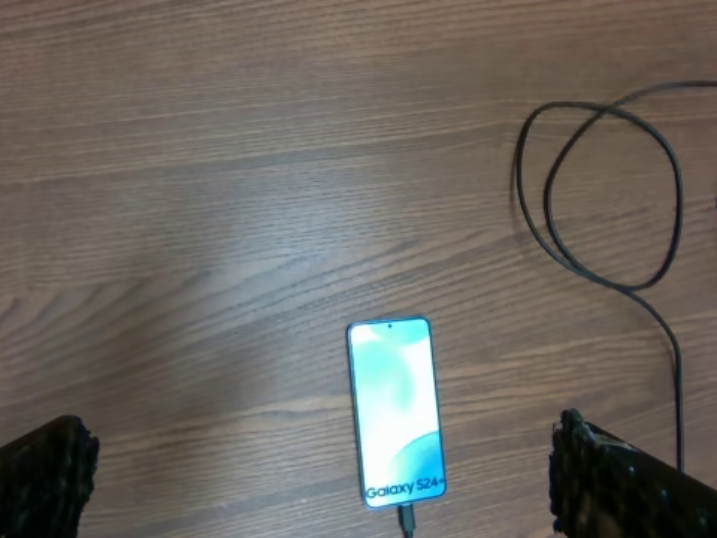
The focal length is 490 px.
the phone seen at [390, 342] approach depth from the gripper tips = 11 in.
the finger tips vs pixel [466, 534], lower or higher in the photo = Higher.
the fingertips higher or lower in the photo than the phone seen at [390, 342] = Lower.
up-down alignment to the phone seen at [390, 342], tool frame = Down 7 in.
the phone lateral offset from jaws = Right 2 in.
